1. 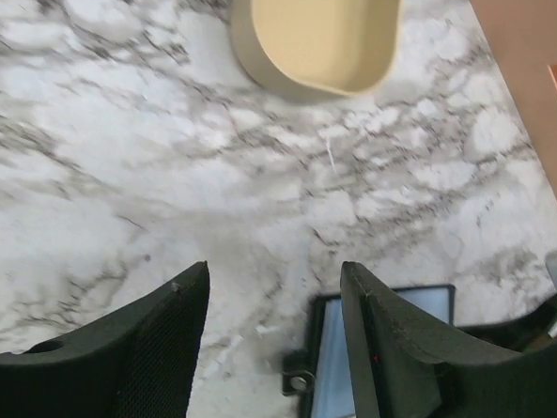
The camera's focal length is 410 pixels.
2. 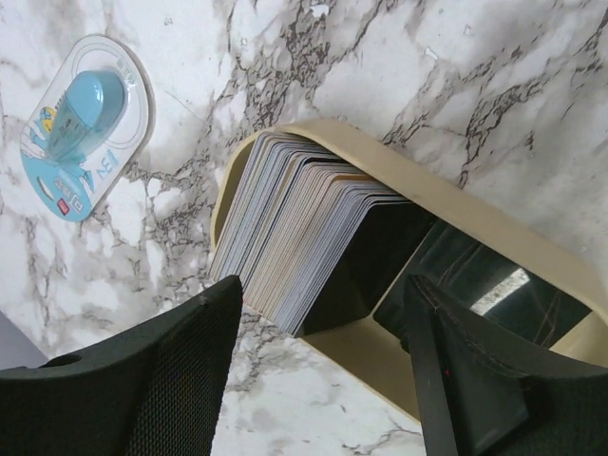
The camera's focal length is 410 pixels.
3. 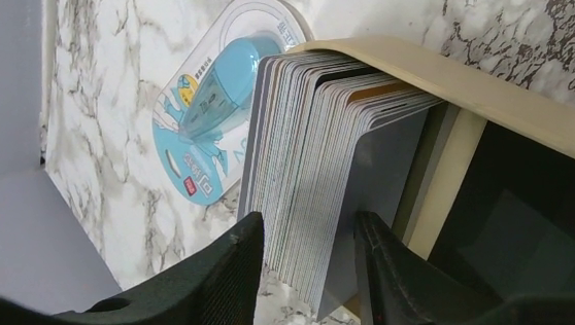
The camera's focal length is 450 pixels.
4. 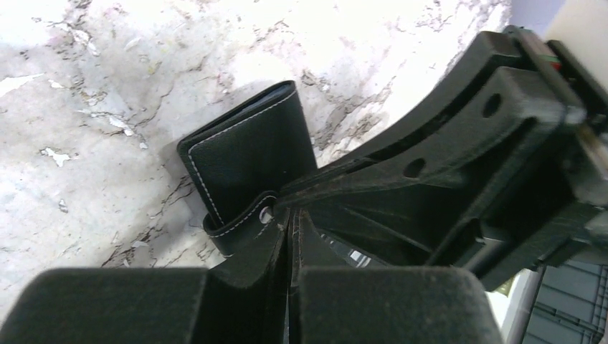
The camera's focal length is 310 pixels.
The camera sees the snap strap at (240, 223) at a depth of 6.0 in.
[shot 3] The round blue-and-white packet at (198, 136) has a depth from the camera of 10.5 in.
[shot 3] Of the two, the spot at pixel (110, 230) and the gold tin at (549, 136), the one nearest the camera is the gold tin at (549, 136).
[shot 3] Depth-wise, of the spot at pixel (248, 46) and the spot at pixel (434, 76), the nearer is the spot at pixel (434, 76).
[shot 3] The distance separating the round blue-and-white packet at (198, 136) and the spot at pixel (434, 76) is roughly 6.6 in.
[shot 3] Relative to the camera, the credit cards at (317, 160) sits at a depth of 5.4 in.
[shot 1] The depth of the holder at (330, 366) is 11.8 in.
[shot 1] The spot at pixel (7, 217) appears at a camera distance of 8.3 in.
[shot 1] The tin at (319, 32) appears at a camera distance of 11.0 in.
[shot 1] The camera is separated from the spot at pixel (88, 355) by 2.7 in.
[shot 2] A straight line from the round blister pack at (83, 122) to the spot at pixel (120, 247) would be 4.0 in long.
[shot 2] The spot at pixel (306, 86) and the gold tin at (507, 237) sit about 4.8 in from each other.
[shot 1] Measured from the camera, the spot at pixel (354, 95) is 9.9 in away.
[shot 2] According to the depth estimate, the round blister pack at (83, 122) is 10.7 in from the camera.
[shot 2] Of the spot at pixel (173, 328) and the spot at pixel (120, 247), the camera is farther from the spot at pixel (120, 247).
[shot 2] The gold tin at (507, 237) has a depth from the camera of 6.1 in.
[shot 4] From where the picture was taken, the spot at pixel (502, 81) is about 3.6 in away.
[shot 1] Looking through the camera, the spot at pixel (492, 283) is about 15.5 in away.
